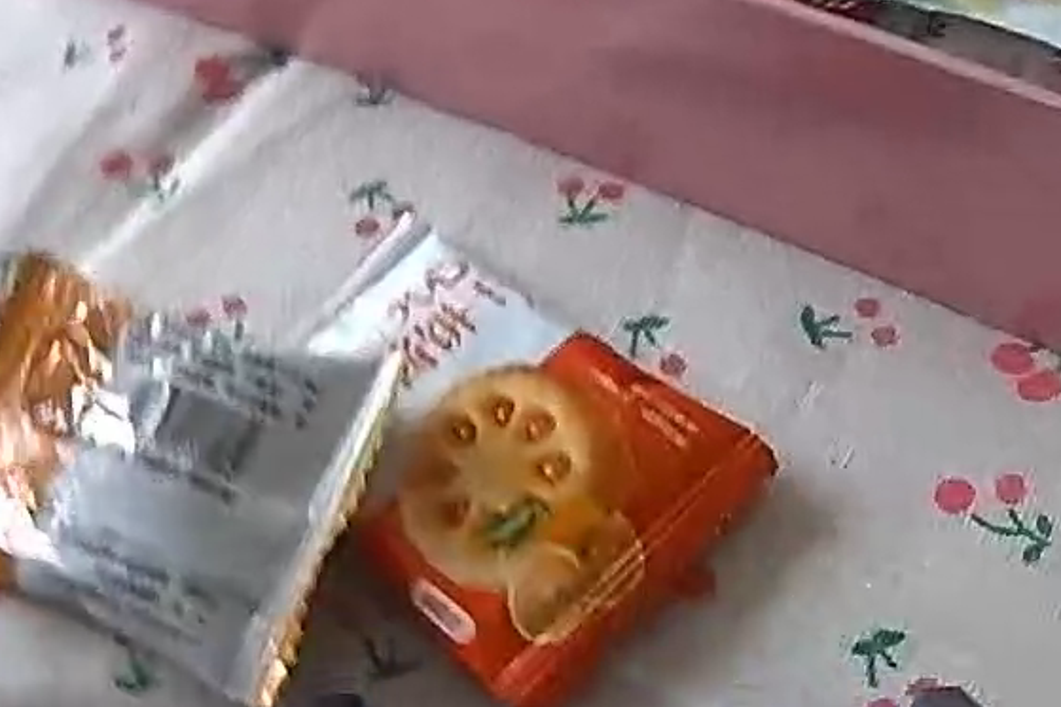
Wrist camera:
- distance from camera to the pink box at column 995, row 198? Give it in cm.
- 19.2 cm.
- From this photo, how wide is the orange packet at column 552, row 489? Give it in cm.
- 4.3 cm.
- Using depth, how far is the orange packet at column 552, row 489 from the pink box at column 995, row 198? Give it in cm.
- 7.3 cm.
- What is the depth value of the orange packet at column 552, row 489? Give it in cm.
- 18.0 cm.
